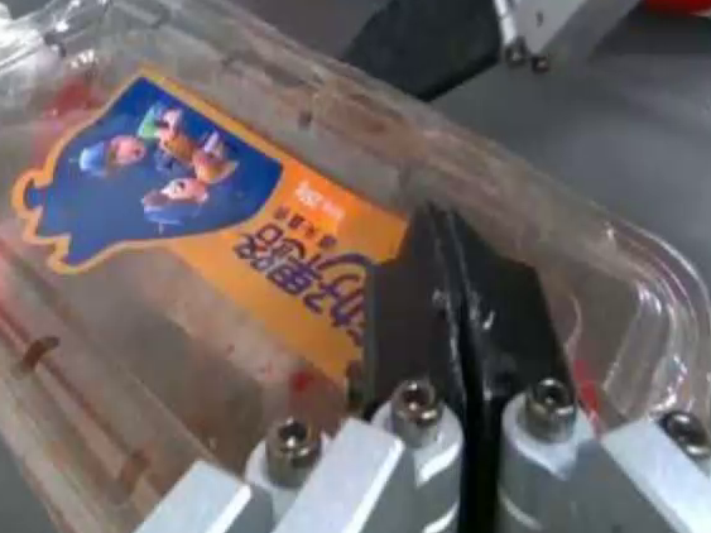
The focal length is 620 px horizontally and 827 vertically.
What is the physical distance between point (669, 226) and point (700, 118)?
4.5 cm

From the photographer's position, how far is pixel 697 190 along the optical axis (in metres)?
0.177

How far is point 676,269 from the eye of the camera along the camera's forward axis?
0.163 metres

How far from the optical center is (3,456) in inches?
5.97

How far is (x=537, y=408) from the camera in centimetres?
9.0

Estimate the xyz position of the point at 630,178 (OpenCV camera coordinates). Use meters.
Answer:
(0.084, -0.020, 0.183)

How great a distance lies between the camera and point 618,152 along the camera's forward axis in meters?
0.190

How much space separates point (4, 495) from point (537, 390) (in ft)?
0.405

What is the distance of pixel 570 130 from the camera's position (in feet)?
0.650

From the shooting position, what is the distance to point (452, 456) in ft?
0.292

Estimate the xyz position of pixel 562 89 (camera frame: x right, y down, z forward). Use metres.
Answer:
(0.073, -0.047, 0.213)

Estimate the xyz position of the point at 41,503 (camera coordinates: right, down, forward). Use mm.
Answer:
(-71, 40, 143)

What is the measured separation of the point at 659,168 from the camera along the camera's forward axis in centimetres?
18.3

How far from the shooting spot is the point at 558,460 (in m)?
0.087
